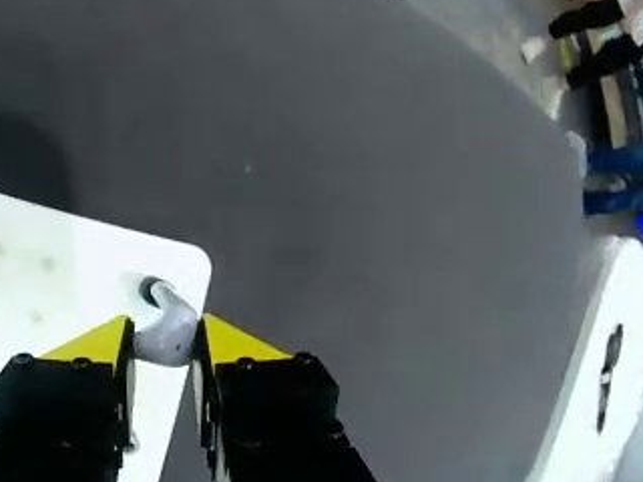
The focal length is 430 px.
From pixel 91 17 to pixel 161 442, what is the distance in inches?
6.75

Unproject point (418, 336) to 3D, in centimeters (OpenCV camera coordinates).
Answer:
(5.4, 5.1, 22.1)

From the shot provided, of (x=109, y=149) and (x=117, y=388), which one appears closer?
(x=117, y=388)

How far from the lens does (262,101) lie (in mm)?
173

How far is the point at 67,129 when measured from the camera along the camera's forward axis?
0.129m

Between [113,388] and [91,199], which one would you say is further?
[91,199]

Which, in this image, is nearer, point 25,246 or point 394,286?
point 25,246

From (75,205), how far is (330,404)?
0.110 meters

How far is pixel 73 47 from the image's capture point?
129 millimetres

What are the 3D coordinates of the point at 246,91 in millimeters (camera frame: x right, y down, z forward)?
(-30, -63, 169)

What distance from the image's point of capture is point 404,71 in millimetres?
222

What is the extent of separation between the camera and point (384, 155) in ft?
0.686

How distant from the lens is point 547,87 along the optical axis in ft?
5.486

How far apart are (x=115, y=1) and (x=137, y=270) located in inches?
4.34

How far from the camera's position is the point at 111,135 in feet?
0.454

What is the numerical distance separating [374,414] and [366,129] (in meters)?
0.142

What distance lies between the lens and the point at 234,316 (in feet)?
0.542

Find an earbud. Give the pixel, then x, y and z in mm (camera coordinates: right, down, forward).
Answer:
(165, 330), at (-39, 24, 105)
